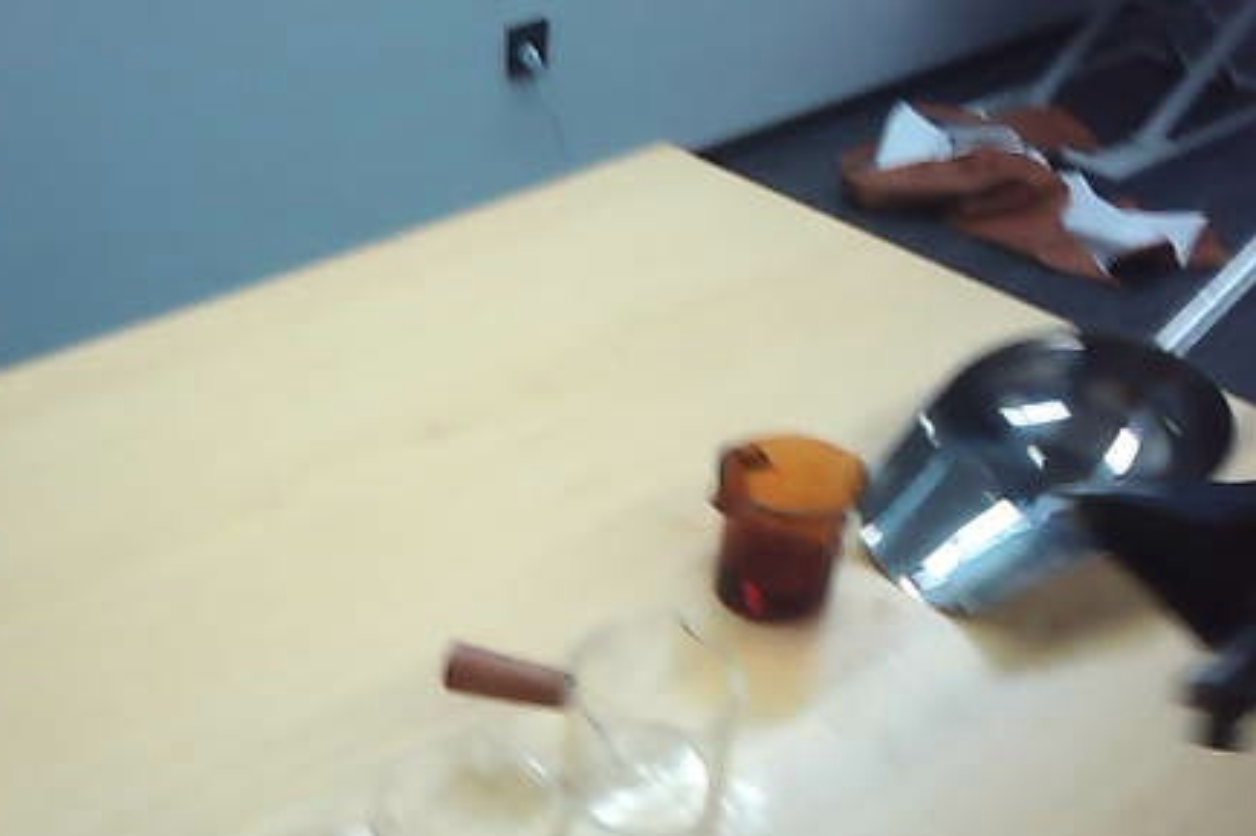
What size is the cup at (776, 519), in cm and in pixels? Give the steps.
Real span ≈ 7.7 cm
Endpoints: (745, 613), (804, 438)
Span in the image = √((804 − 745)² + (613 − 438)²) = 185 px
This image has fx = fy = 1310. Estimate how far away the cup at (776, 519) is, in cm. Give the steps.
Depth = focal length × real span ÷ span in the image = 1310 × 7.7 ÷ 185 = 54.5 cm
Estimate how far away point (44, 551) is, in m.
0.604
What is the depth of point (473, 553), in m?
0.597
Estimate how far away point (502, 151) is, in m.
2.274
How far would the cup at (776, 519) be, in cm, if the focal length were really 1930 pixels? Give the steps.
Depth = focal length × real span ÷ span in the image = 1930 × 7.7 ÷ 185 = 80.3 cm
